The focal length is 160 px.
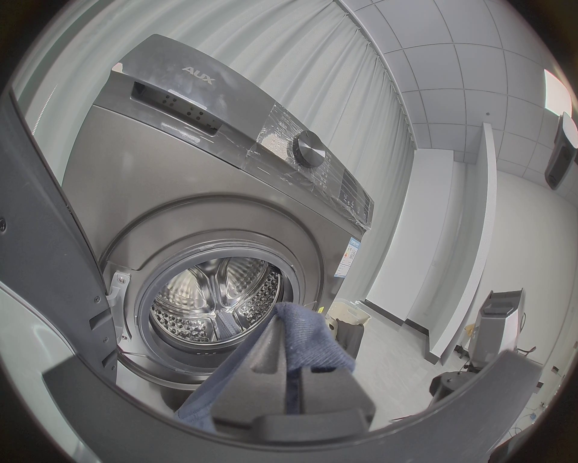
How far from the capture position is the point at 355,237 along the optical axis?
39.4cm

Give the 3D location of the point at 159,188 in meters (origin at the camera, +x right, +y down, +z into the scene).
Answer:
(-0.147, -0.048, 0.142)

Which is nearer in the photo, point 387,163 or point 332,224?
point 332,224

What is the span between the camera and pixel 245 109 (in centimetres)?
16.2

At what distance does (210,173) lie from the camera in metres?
0.169

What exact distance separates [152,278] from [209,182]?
0.487ft

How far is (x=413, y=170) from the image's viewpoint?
7.070 ft

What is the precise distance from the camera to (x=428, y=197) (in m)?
1.924

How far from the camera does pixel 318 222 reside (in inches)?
11.57

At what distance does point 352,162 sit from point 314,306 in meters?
1.157

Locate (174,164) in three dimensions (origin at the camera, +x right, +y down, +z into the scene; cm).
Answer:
(-12.9, -7.5, 14.3)

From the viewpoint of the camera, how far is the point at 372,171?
1.355 m

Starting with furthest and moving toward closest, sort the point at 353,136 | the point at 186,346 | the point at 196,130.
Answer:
the point at 353,136 > the point at 186,346 > the point at 196,130

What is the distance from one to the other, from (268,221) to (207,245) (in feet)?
0.319

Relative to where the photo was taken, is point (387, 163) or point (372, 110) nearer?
point (372, 110)

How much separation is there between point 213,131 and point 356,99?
146.1cm

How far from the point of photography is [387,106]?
51.94 inches

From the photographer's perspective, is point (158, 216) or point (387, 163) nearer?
point (158, 216)

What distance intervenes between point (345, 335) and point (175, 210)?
78.8 centimetres

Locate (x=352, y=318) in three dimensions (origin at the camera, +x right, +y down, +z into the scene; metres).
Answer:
(0.435, 0.599, 0.948)

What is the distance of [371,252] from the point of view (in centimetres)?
181.7

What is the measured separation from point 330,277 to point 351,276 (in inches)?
58.47

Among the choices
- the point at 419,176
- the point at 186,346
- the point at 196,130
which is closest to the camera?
the point at 196,130
